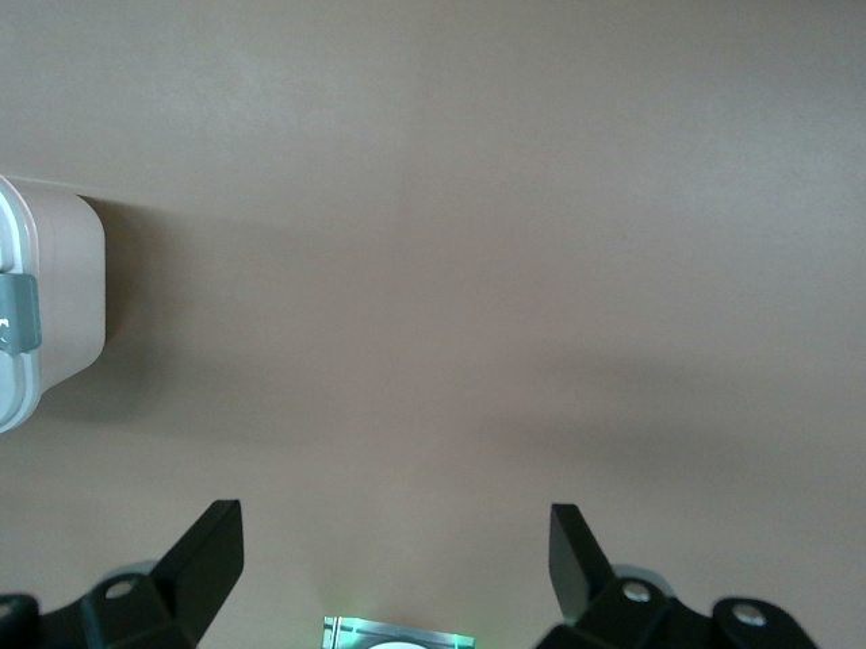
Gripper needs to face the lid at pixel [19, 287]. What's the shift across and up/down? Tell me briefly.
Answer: 32.1 cm to the left and 6.2 cm up, roughly.
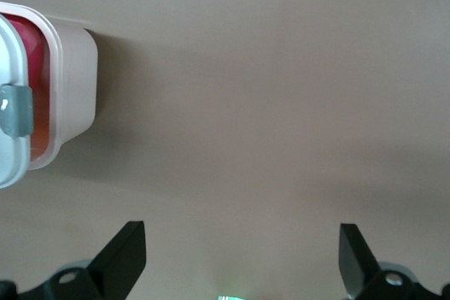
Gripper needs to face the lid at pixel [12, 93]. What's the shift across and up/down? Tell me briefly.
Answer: 29.8 cm to the left and 5.4 cm up, roughly.
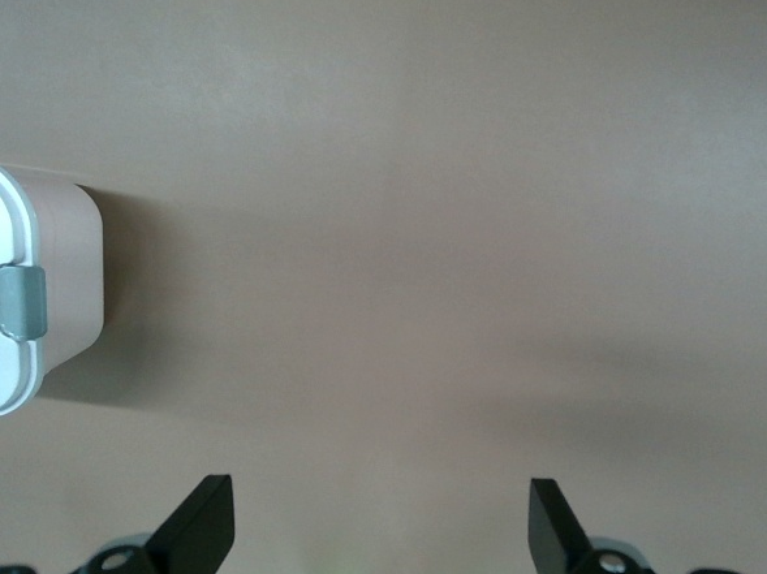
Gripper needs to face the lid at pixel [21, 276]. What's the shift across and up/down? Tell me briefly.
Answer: 31.8 cm to the left and 5.6 cm up, roughly.
